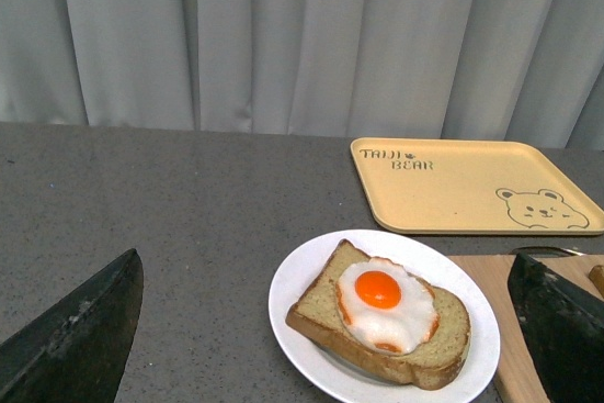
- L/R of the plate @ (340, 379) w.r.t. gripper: right
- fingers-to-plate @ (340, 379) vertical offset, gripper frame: down 9 inches
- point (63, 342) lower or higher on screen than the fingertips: lower
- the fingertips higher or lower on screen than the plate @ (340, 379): higher
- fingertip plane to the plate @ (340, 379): 6 inches
